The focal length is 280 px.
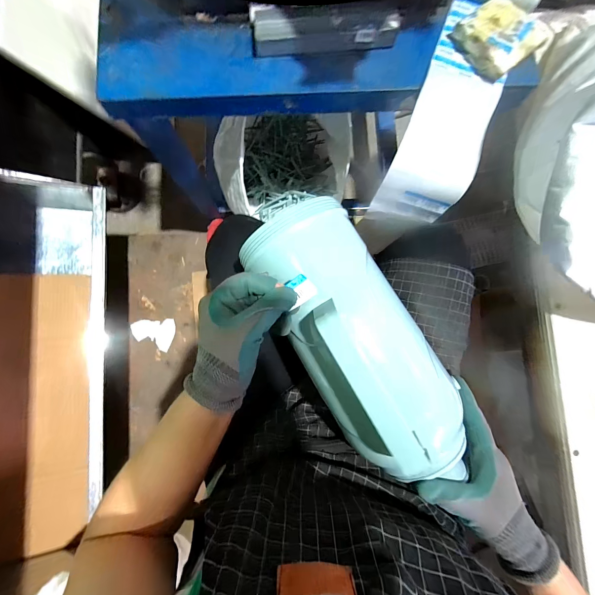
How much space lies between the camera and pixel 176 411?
27.9 centimetres

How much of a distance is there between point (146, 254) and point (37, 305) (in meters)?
0.32

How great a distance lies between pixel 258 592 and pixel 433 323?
354 mm

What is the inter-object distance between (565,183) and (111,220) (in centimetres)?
127.9

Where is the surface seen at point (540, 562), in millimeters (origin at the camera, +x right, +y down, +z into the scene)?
(238, 260, 279)

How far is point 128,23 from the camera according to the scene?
1.371ft

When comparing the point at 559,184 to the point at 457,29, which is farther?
the point at 457,29

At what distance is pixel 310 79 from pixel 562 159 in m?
0.34

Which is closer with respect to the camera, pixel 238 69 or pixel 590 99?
pixel 590 99

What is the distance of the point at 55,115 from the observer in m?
0.80

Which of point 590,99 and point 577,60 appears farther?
point 577,60

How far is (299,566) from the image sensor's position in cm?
20.2

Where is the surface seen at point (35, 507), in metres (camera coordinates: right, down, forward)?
(-0.646, 0.517, 0.672)

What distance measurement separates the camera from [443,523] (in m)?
0.33

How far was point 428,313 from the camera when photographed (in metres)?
0.41

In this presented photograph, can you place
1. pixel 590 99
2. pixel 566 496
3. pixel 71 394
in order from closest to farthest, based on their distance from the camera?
pixel 590 99 < pixel 566 496 < pixel 71 394

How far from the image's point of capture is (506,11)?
0.39 m

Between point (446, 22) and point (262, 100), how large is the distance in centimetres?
29.9

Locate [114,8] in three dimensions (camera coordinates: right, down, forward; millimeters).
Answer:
(-281, -443, 419)

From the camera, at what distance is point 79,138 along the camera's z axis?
0.91 metres

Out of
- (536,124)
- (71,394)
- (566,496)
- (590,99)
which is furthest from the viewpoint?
(71,394)

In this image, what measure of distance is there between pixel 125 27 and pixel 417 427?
68.8 cm

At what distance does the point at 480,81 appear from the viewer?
16.46 inches
